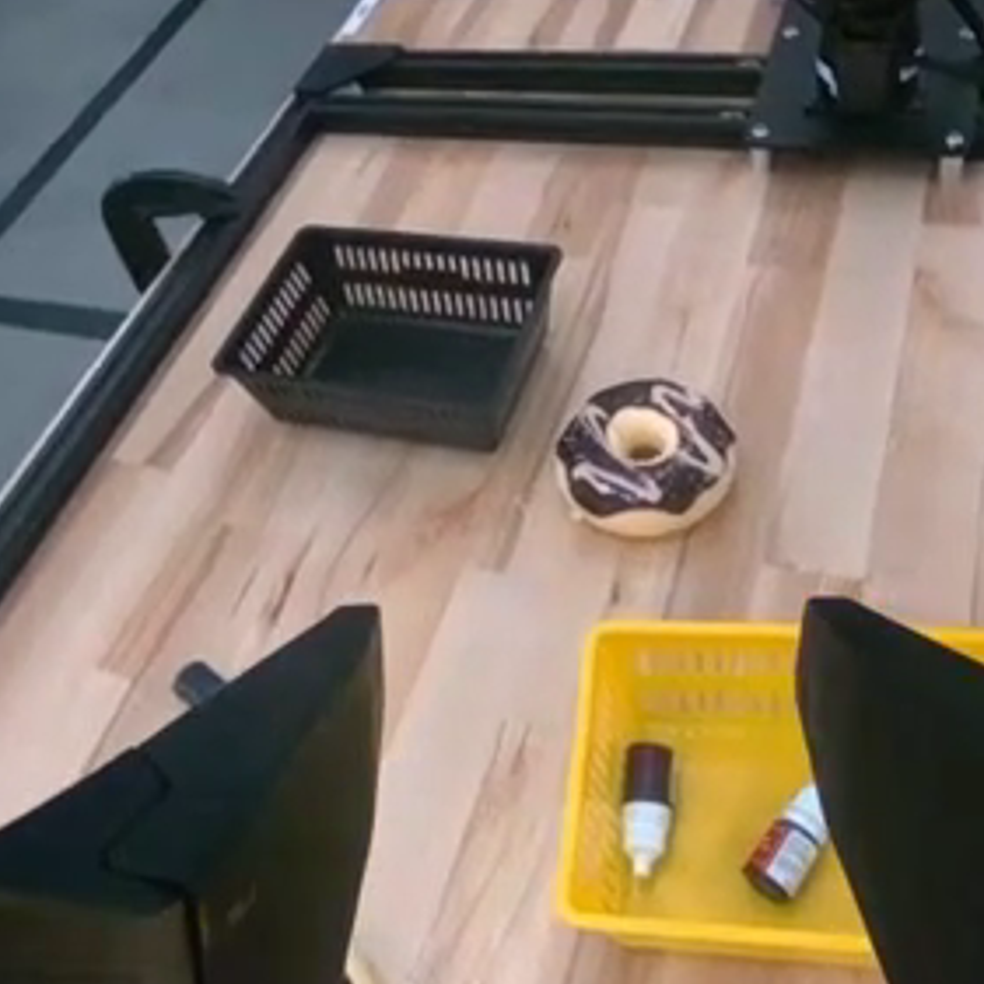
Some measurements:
Operator: To move the yellow basket at [684, 681] off the picture by the shortest route, should it be slid right or left?
Robot: right
Operator: Because of the small bottle at [646, 817], which side of the frame is the risky lane, left or right?
Robot: right
